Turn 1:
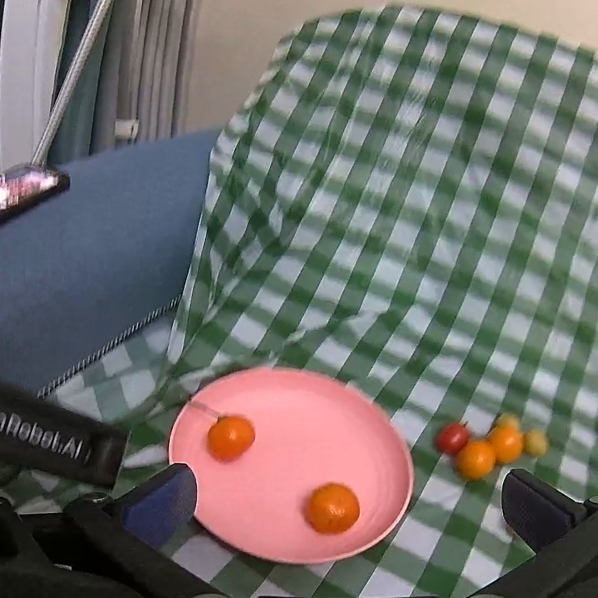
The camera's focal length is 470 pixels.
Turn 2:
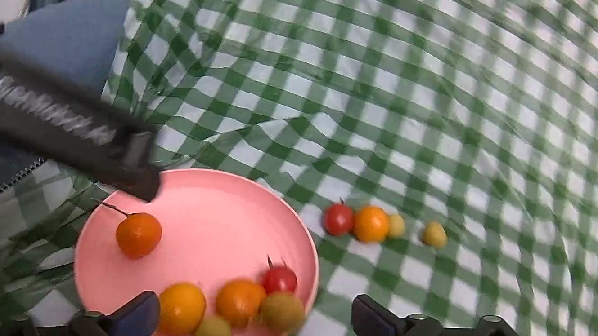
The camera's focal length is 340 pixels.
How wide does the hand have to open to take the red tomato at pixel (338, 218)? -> 0.032 meters
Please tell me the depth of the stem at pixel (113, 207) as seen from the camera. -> 0.280 meters
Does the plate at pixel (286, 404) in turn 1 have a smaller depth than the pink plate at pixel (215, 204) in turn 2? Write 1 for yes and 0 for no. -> 0
